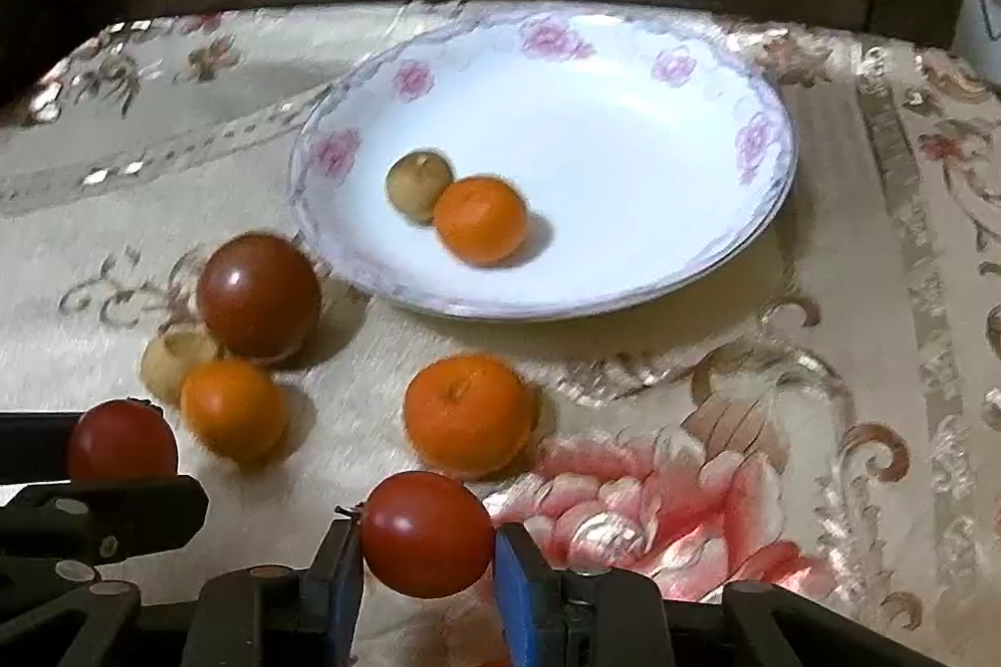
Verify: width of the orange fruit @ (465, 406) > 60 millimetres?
No
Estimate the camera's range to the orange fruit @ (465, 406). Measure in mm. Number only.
189
